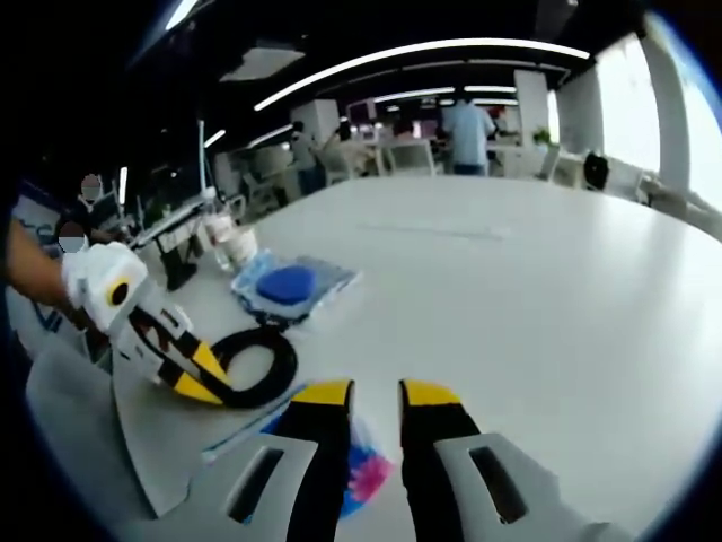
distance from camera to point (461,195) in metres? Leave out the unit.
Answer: 0.60
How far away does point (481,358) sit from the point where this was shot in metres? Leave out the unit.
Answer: 0.19
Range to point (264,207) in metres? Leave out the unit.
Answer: 4.05
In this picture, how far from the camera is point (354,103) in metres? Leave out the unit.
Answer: 2.87
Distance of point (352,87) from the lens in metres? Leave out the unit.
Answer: 4.22
